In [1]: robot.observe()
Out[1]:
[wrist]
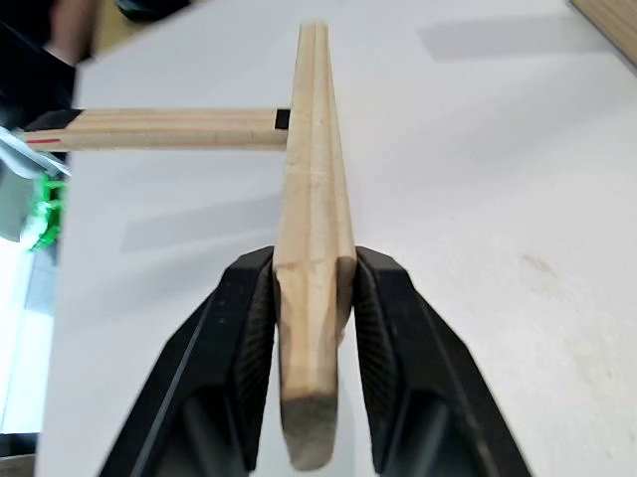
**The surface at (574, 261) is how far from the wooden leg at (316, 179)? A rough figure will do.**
132 mm

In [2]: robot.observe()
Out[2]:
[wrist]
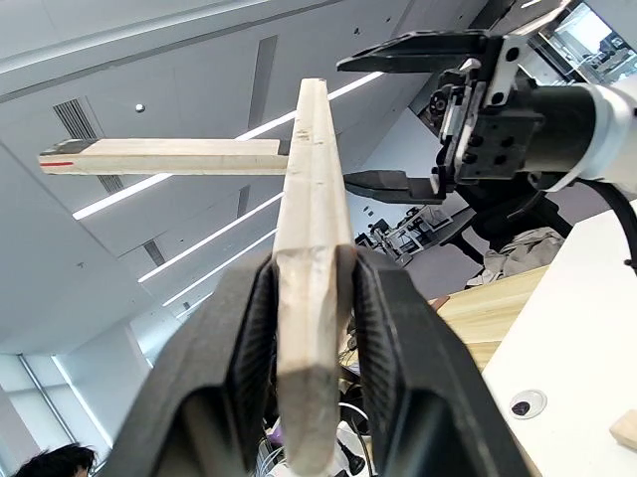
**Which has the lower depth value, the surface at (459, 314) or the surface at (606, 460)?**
The surface at (606, 460)

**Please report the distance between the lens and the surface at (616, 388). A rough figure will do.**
380 mm

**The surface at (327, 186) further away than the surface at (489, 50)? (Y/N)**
N

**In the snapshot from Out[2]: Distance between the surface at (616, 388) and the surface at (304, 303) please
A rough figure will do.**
517 mm

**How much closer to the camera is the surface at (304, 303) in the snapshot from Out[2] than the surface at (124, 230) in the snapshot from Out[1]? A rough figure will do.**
165 mm

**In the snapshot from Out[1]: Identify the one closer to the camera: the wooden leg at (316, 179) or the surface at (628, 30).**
The wooden leg at (316, 179)

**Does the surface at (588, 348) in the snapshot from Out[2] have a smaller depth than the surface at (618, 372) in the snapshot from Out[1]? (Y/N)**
N

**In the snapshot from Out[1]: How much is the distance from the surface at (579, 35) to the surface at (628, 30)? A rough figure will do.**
33 mm

